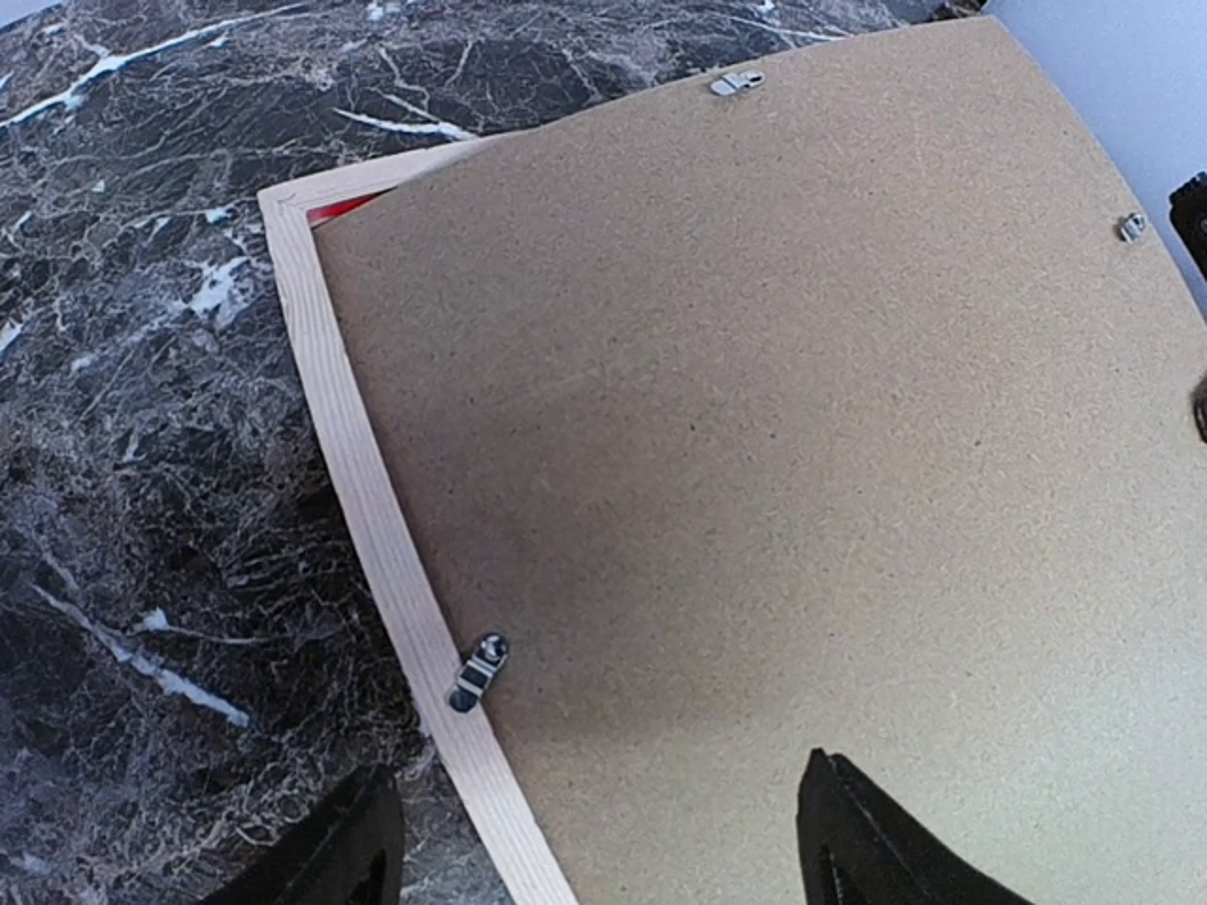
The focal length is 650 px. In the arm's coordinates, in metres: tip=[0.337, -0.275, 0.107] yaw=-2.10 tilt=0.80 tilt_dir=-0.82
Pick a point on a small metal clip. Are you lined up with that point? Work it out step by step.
Small metal clip: at (487, 658)
Where the gripper would land if it went straight down: (526, 749)
Offset right in the picture ≈ -0.011 m
Offset up in the picture ≈ 0.024 m
Picture right, in the arm's axes = (cos(yaw), sin(yaw)) = (cos(-2.10), sin(-2.10)) = (-0.505, -0.863)
Picture up, in the arm's axes = (-sin(yaw), cos(yaw)) = (0.863, -0.505)
Move = offset right · picture right + offset up · picture up = -0.011 · (-0.505, -0.863) + 0.024 · (0.863, -0.505) = (0.026, -0.003) m
Target = tip + move = (0.337, -0.275) + (0.026, -0.003) = (0.363, -0.278) m
Length of the move = √(0.026² + (-0.003)²) = 0.026 m
Lined up (within 0.02 m)? 0.026 ≥ 0.02, so no
